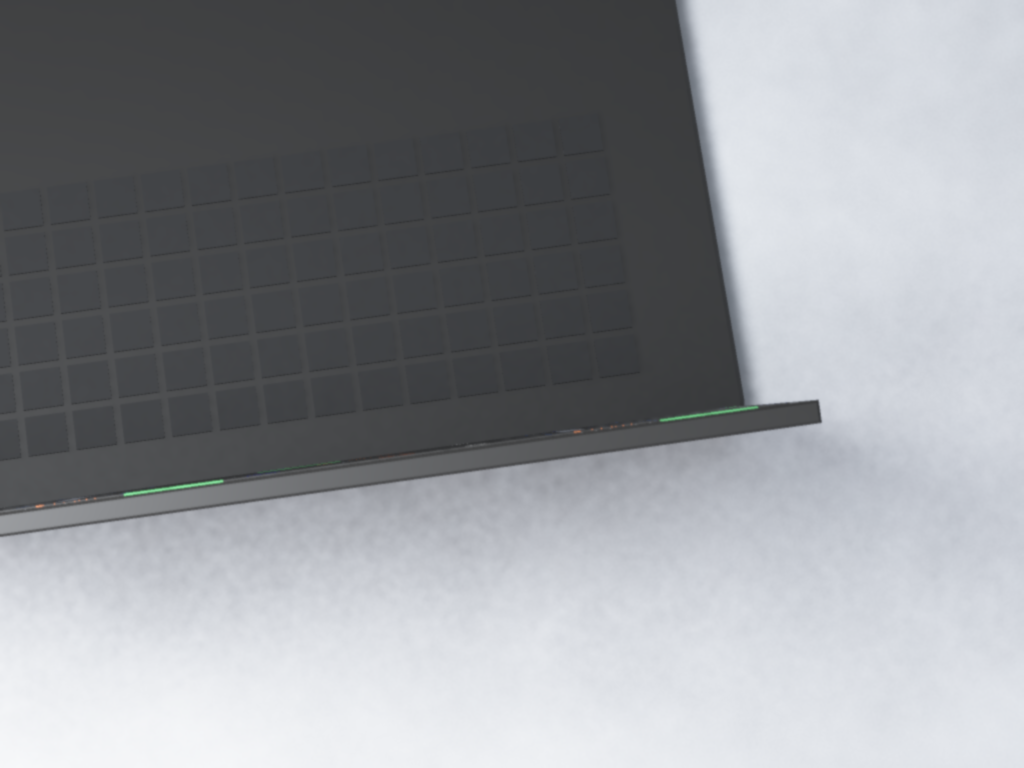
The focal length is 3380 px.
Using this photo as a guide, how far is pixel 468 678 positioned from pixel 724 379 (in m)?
0.157

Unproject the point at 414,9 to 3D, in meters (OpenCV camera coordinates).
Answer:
(-0.040, -0.154, 1.390)

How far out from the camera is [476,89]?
1.380m

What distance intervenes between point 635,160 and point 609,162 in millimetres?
11

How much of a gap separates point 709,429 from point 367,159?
0.948 feet

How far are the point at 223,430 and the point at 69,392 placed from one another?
0.063m

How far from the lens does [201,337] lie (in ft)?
4.426

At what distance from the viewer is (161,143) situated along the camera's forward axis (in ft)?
4.502

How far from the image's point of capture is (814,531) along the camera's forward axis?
134.1 cm

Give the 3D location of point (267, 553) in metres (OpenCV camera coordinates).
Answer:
(-0.097, 0.067, 1.337)

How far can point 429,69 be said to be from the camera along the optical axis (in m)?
1.383

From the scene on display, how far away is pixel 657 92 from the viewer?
1.381 meters

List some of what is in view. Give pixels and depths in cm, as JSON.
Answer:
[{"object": "laptop", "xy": [347, 249], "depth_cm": 135.9}]

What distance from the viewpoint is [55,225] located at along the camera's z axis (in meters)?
1.362

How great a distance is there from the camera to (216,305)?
4.436 feet
